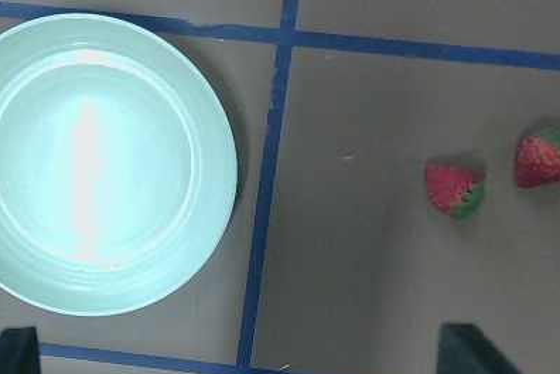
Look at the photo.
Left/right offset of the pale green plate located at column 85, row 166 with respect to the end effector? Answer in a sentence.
Relative to the jaws, the side-to-side position of the pale green plate is 88 mm to the left.
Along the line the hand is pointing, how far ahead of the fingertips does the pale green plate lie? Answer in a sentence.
The axial distance from the jaws to the pale green plate is 285 mm.
